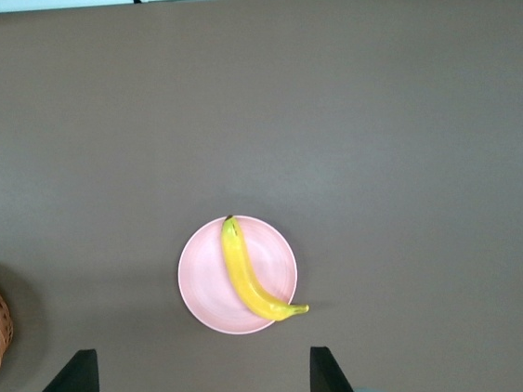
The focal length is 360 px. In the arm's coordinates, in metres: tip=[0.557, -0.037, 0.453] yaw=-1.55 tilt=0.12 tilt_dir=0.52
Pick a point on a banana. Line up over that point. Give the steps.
Banana: at (264, 305)
Where the gripper would land: (234, 258)
Gap right in the picture ≈ 0.047 m
Gap up in the picture ≈ -0.075 m
Picture right, in the arm's axes = (cos(yaw), sin(yaw)) = (cos(-1.55), sin(-1.55)) = (0.021, -1.000)
Picture up, in the arm's axes = (-sin(yaw), cos(yaw)) = (1.000, 0.021)
Move = gap right * picture right + gap up * picture up = 0.047 * (0.021, -1.000) + (-0.075) * (1.000, 0.021) = (-0.074, -0.049) m
New position = tip + move = (0.557, -0.037) + (-0.074, -0.049) = (0.483, -0.086) m
Length of the move = sqrt((-0.074)^2 + (-0.049)^2) = 0.089 m
Lined up before the move (within 0.02 m)? 0.089 >= 0.02, so no
